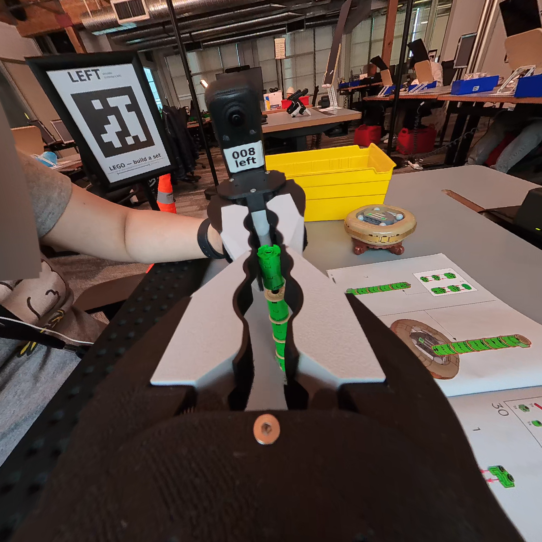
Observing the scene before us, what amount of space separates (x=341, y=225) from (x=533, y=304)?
28.5 cm

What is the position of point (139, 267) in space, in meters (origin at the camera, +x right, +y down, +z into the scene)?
(-1.058, -0.028, 1.823)

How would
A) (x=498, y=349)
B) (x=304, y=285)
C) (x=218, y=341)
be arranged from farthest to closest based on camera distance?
(x=498, y=349) > (x=304, y=285) > (x=218, y=341)

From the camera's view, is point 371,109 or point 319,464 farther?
point 371,109

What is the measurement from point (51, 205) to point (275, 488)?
1.359ft

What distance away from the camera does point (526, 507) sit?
0.139 meters

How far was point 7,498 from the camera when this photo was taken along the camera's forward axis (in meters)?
0.162

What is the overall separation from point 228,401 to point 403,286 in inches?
9.97

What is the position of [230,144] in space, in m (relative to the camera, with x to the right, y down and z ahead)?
(-0.040, -0.123, 0.222)

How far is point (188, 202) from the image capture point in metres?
2.910

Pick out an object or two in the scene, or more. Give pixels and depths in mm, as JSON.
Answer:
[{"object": "yellow bin", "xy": [337, 181], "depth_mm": 421}]

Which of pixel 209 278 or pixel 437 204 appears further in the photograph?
pixel 437 204

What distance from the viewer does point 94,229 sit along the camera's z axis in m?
0.339

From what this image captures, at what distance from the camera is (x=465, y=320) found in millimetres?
244

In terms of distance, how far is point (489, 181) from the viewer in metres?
0.530

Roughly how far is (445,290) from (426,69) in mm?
3616

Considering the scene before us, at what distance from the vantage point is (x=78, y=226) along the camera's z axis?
12.91 inches

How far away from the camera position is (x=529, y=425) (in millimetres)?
167
